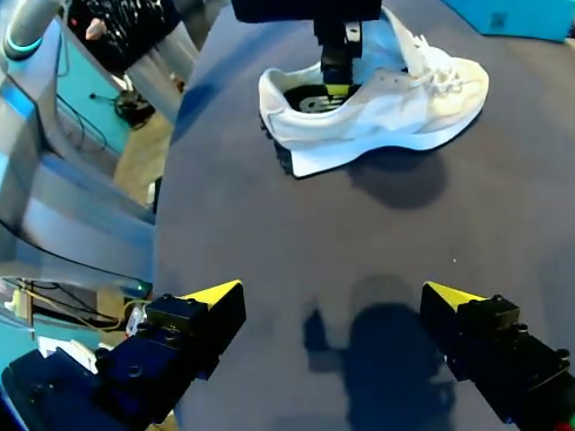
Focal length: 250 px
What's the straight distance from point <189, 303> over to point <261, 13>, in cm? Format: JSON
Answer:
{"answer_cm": 18}
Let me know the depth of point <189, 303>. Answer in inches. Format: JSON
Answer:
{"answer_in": 3}
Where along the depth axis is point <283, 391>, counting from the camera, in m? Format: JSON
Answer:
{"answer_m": 0.23}
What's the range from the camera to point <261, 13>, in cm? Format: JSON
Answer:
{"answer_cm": 13}
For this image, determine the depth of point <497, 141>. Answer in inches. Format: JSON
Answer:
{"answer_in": 9}
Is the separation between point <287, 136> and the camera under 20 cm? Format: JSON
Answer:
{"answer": false}
